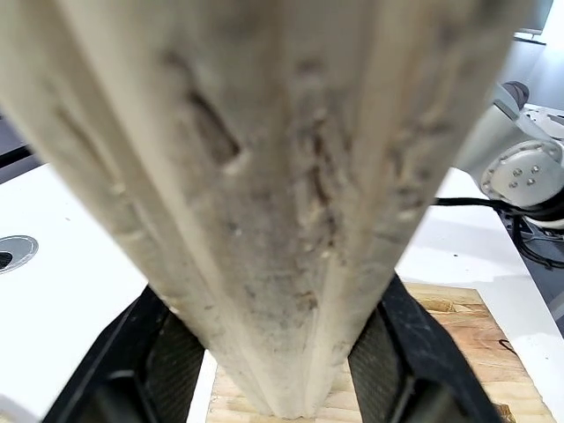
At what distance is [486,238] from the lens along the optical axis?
1.227 feet

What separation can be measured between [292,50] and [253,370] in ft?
0.258

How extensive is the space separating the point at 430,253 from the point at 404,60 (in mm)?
355

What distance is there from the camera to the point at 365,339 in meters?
0.066

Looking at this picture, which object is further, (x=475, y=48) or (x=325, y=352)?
(x=325, y=352)

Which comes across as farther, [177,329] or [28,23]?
[177,329]

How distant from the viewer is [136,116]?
0.101 feet

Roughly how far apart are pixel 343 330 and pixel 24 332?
0.263 m

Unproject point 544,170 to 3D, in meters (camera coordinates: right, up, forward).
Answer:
(0.172, 0.040, 0.174)

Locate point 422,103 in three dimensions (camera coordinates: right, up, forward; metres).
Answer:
(0.017, 0.015, 0.032)

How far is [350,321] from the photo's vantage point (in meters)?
0.062

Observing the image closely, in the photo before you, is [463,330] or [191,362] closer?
[191,362]

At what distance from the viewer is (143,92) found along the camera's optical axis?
0.029 metres

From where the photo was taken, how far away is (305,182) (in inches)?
1.42

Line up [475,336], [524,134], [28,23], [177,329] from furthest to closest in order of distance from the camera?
1. [475,336]
2. [524,134]
3. [177,329]
4. [28,23]

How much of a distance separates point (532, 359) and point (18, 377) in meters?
0.424

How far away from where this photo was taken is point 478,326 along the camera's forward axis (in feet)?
0.817

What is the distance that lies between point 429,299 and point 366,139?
0.285m

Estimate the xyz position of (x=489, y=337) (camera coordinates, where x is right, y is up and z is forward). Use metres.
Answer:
(0.187, -0.096, 0.241)

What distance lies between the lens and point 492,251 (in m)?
0.355

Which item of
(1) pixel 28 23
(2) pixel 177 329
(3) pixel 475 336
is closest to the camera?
(1) pixel 28 23

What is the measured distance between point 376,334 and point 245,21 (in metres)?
0.061

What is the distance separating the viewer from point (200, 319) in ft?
0.203
